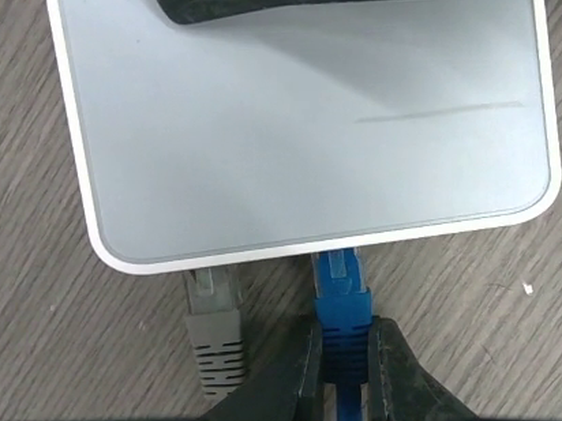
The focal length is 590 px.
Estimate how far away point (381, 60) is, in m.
0.12
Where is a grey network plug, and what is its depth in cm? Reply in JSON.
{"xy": [216, 330], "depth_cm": 15.1}
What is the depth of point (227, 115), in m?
0.12
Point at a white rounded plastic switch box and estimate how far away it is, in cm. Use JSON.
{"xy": [308, 132], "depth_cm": 12.4}
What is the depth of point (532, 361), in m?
0.15
